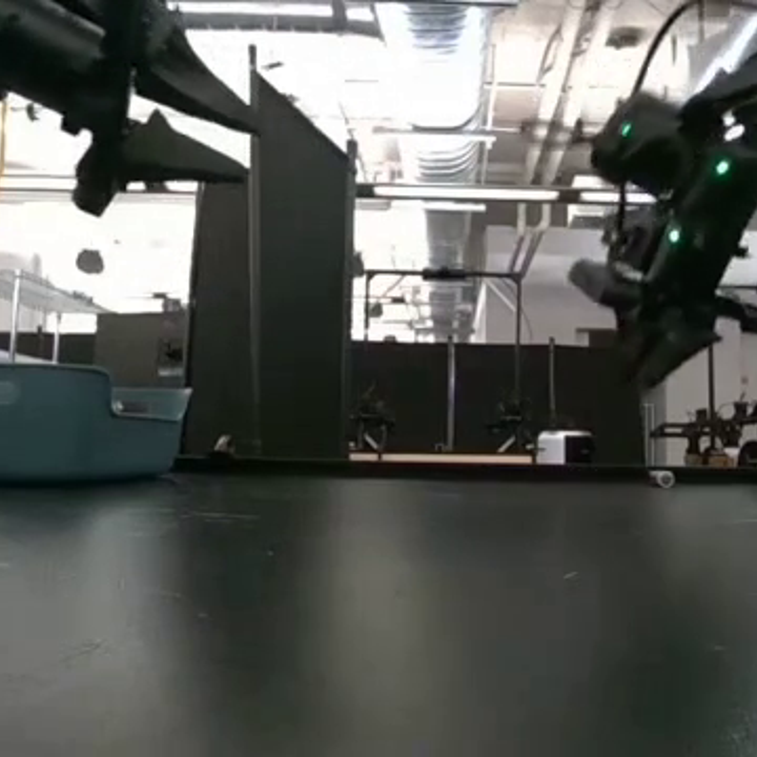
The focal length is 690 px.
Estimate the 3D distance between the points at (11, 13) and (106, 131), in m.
0.075
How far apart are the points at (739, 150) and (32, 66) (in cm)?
44.9
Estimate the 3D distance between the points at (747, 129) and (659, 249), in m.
0.110
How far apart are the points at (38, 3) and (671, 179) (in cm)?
42.8
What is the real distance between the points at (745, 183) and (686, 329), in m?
0.129
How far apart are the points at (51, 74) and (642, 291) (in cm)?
39.8
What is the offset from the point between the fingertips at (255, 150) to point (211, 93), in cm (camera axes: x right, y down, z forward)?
-1.4, -2.0, -4.0
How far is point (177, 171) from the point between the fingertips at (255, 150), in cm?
5.0
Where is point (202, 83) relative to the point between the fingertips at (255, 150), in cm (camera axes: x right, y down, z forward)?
-1.9, -2.6, -3.9
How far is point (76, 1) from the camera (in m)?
0.390
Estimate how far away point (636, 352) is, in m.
0.553
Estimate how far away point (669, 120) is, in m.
0.530
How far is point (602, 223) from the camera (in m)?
0.584
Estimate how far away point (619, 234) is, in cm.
57.2
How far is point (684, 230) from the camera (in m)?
0.522
